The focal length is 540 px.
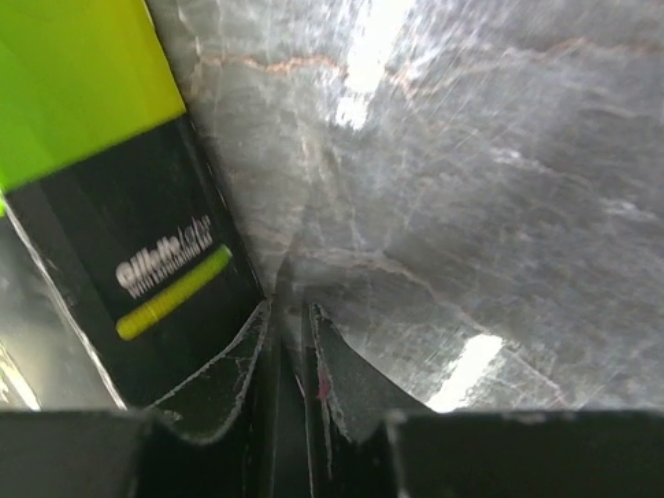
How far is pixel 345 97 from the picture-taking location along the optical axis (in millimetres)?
114

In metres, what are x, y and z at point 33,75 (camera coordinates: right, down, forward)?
(-0.058, -0.034, 0.099)

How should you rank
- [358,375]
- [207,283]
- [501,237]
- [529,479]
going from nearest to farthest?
1. [529,479]
2. [358,375]
3. [501,237]
4. [207,283]

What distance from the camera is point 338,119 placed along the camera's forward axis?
118 mm

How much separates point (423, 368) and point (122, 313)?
77 millimetres

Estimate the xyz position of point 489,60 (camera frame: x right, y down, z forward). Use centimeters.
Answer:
(2.8, -3.4, 9.7)

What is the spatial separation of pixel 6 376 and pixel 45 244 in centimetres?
6.8

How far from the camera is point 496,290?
121 mm

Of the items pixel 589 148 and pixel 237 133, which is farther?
pixel 237 133

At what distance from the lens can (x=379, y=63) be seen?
107mm

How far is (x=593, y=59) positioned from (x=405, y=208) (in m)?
0.05

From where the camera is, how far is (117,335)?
11.4 cm

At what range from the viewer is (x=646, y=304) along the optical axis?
10.7 cm

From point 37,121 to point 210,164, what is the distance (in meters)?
0.05

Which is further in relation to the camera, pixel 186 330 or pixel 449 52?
pixel 186 330

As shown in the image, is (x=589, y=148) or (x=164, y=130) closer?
(x=589, y=148)

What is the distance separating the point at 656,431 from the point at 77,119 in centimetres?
10.9

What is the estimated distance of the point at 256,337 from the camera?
127 mm

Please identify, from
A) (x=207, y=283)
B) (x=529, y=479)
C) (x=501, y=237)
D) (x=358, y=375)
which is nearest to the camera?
(x=529, y=479)

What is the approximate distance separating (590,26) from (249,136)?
0.250ft

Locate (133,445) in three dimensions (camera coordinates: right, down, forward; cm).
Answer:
(-1.4, 1.4, 3.8)

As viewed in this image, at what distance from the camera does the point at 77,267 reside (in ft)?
0.35

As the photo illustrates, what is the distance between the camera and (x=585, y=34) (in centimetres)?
8.9
